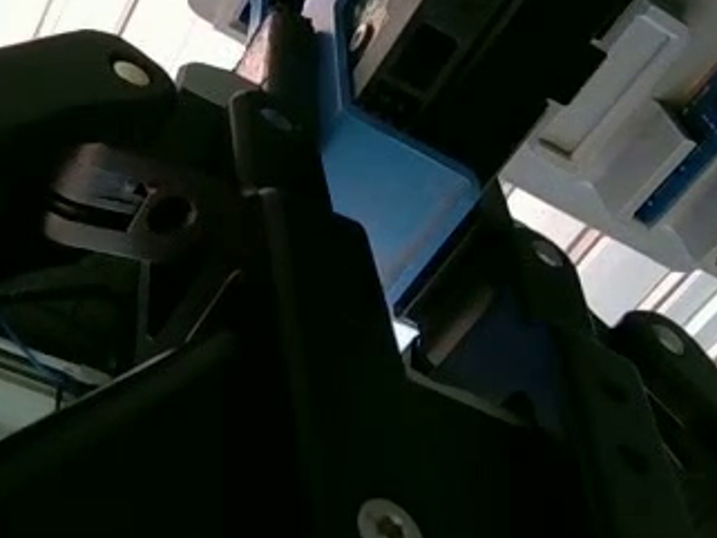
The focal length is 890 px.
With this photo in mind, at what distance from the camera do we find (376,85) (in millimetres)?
118

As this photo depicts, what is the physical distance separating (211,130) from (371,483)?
0.06 meters

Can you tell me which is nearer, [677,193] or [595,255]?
[677,193]

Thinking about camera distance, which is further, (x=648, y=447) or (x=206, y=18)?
(x=206, y=18)

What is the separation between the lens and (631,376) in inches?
4.00

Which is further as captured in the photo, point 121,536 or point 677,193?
point 677,193

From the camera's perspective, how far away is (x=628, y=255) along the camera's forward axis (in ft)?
1.08

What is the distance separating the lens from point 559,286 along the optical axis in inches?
4.70

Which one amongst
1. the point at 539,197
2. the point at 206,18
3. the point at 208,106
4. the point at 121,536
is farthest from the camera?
the point at 539,197

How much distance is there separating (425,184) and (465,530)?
0.06 meters

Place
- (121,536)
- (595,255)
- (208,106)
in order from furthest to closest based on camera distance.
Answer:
(595,255) > (208,106) > (121,536)

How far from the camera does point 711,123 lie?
0.890ft

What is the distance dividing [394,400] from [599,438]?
2.3 cm

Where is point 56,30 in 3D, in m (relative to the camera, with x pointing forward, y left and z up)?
(0.267, 0.095, 0.075)

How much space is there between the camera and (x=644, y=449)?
91mm

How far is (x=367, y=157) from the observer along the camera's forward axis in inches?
4.73

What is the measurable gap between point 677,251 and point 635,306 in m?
0.03

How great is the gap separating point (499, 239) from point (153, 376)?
6.3 centimetres

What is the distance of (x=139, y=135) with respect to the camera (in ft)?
0.34

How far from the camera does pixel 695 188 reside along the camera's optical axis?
30.1 cm

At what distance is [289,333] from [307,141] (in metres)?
0.04

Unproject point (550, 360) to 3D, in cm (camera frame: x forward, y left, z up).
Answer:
(10.2, -2.1, -1.0)

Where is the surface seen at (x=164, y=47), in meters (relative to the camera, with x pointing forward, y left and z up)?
(0.272, 0.062, 0.070)
